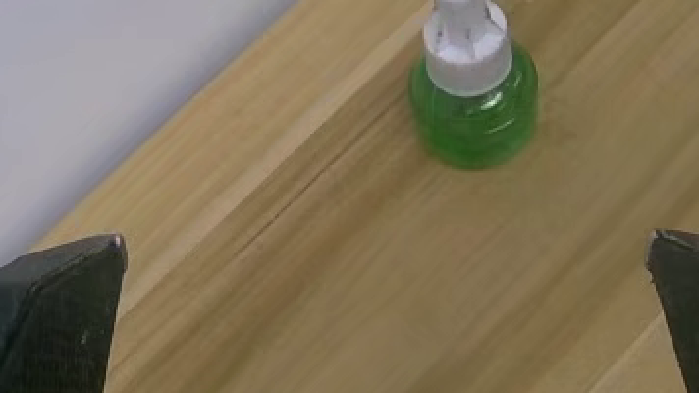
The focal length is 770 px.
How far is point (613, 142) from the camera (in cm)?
28.7
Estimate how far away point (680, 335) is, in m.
0.095
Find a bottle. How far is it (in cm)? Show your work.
Position in the image: (472, 83)
Edges: (415, 68), (535, 68)
Span in the image = 535 − 415 = 120 px
Physical span ≈ 4.3 cm
Depth = focal length × physical span / span in the image = 770 × 4.3 / 120 = 27.6 cm
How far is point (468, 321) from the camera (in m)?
0.275
